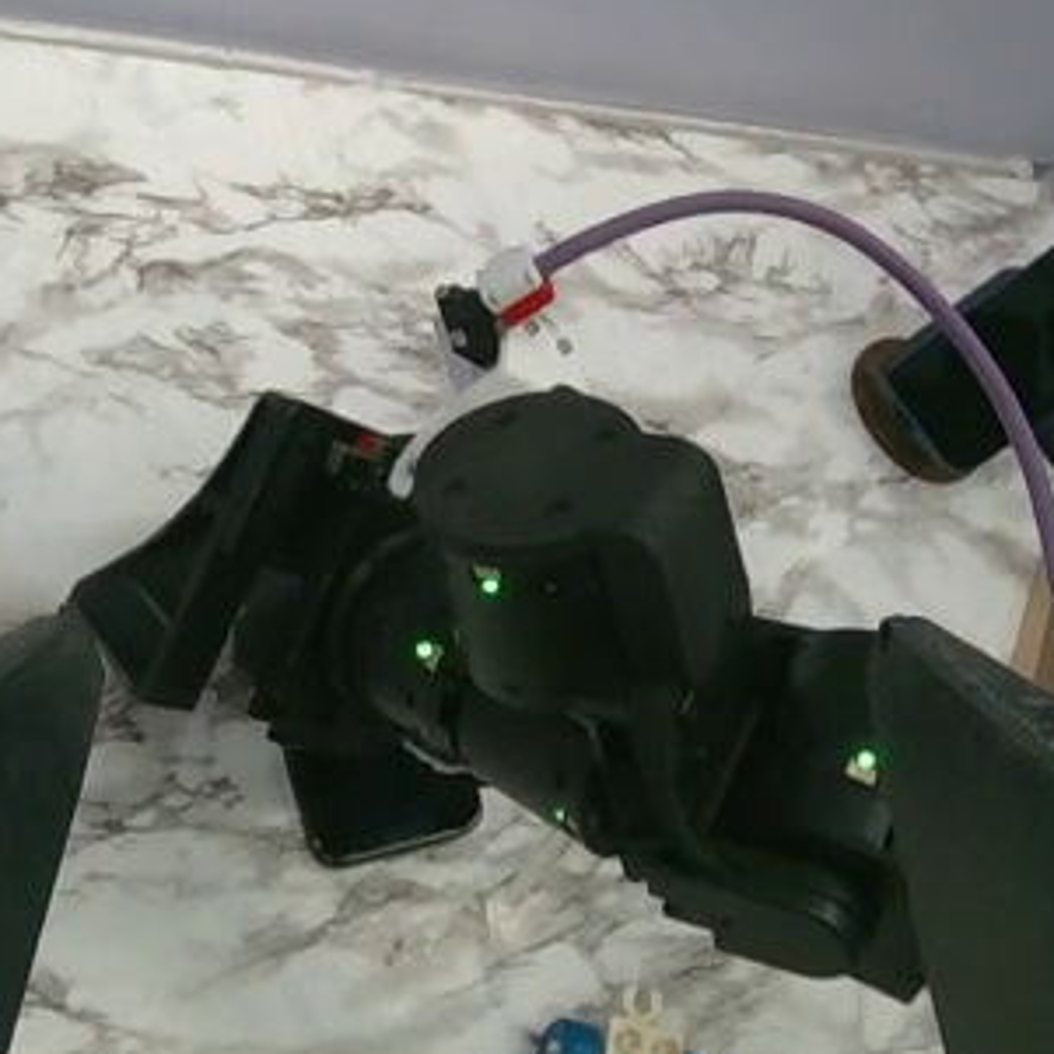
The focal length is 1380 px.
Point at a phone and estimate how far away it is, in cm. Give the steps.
Pixel: (383, 803)
Edge pixels: (300, 809), (479, 803)
Size in pixels = √((479 − 300)² + (809 − 803)²) = 179 px
True size ≈ 7.1 cm
Distance = focal length × true size / size in pixels = 1380 × 7.1 / 179 = 54.7 cm
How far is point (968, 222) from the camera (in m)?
0.92
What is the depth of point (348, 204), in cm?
66.0
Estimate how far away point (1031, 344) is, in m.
0.69
